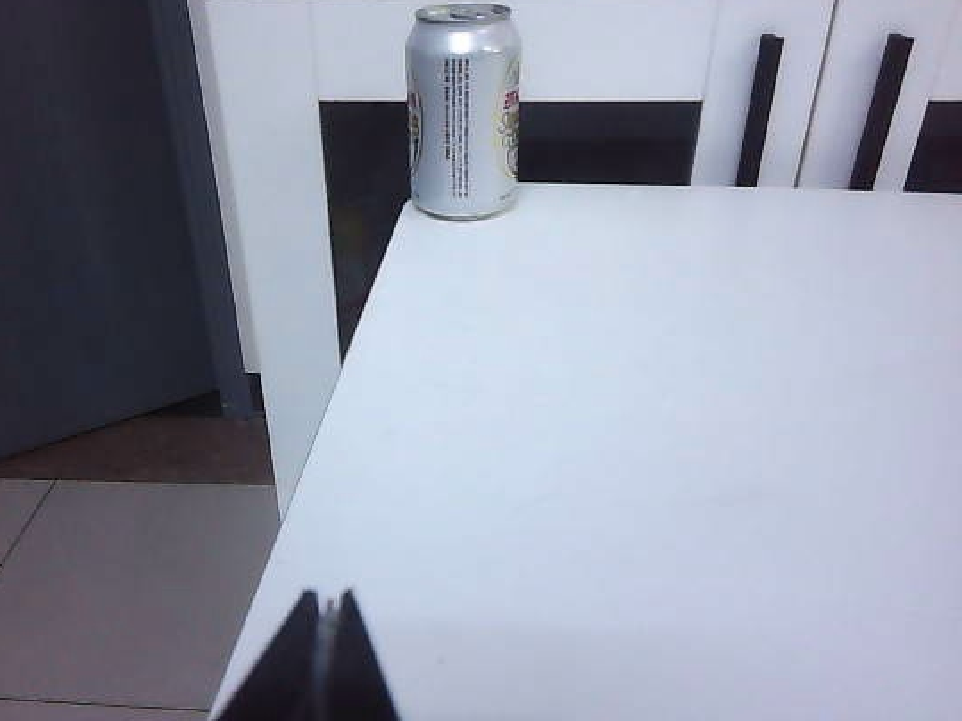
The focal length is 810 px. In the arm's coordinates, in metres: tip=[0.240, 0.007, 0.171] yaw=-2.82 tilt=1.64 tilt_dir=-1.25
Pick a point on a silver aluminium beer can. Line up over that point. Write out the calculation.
Silver aluminium beer can: at (464, 47)
Spot straight below the gripper: below the picture
Error right in the picture ≈ 0.037 m
Error up in the picture ≈ 0.377 m
Picture right, in the arm's axes = (cos(yaw), sin(yaw)) = (cos(-2.82), sin(-2.82)) = (-0.949, -0.316)
Picture up, in the arm's axes = (-sin(yaw), cos(yaw)) = (0.316, -0.949)
Move = error right × picture right + error up × picture up = 0.037 × (-0.949, -0.316) + 0.377 × (0.316, -0.949) = (0.084, -0.369) m
New position = tip + move = (0.240, 0.007) + (0.084, -0.369) = (0.324, -0.362) m
Distance to move = √(0.084² + (-0.369)²) = 0.378 m
Lined up to begin with (within 0.02 m)? 0.378 ≥ 0.02, so no
